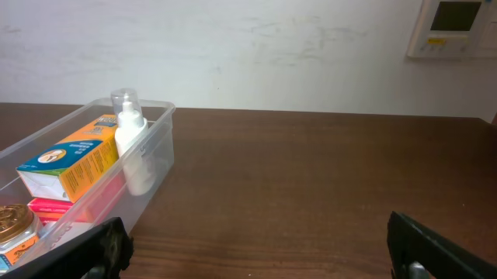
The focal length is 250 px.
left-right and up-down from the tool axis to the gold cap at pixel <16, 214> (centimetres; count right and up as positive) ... (-22.6, -9.8)
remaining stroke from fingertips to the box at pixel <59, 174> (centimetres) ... 14.5
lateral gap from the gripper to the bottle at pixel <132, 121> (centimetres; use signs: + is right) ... -14.4
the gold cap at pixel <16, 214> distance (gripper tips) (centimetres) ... 27.3
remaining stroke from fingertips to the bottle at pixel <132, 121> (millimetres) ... 223
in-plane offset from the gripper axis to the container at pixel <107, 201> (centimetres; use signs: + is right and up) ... (-13.6, -8.7)
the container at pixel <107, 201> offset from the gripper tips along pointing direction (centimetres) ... 12.4
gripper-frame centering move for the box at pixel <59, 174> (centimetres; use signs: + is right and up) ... (-19.4, -7.0)
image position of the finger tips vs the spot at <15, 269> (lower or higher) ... higher
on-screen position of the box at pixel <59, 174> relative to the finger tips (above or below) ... above
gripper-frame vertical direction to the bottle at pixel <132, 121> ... down
